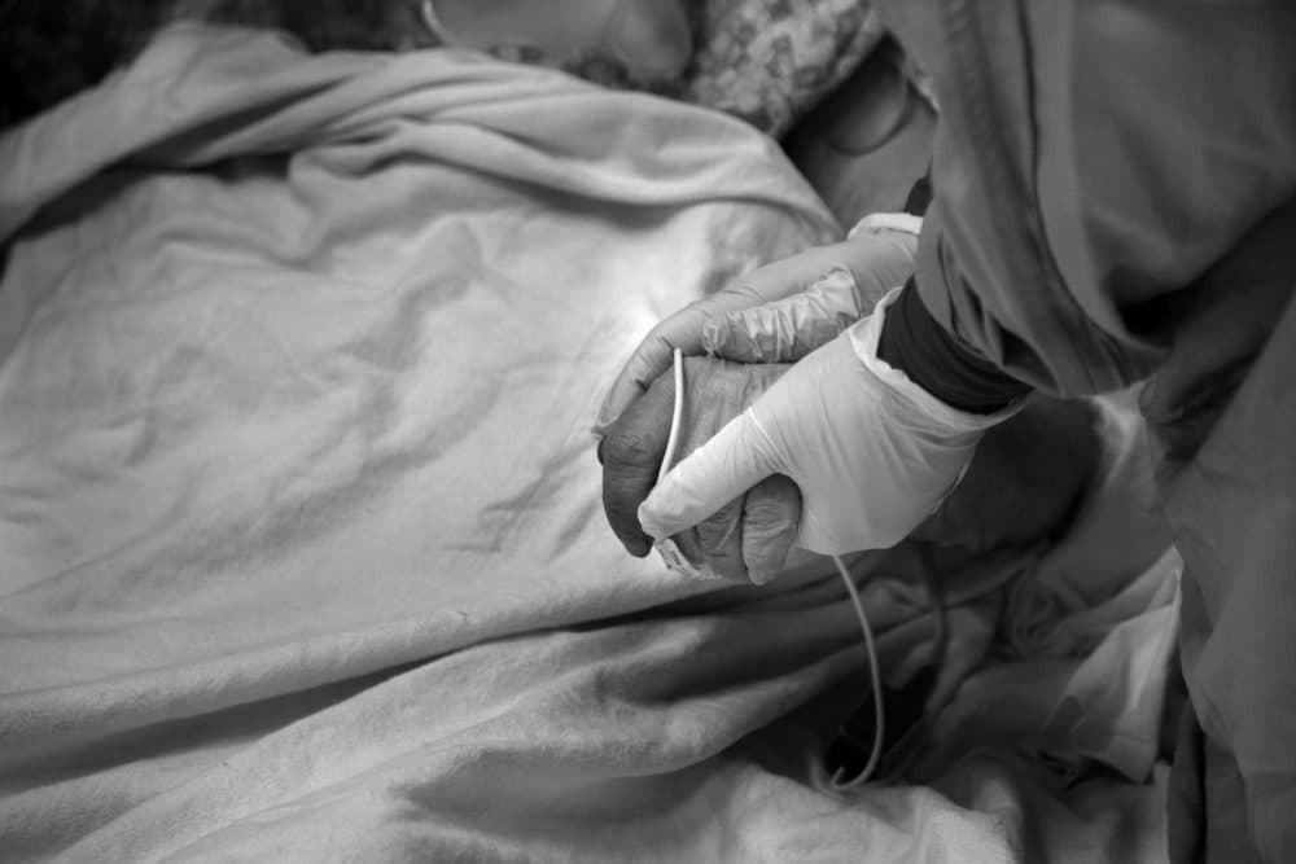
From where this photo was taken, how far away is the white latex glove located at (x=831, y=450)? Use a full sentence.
The distance from the camera to the white latex glove located at (x=831, y=450) is 80.9 cm.
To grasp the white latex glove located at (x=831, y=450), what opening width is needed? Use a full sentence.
Edge to edge, the white latex glove located at (x=831, y=450) spans 9.3 cm.
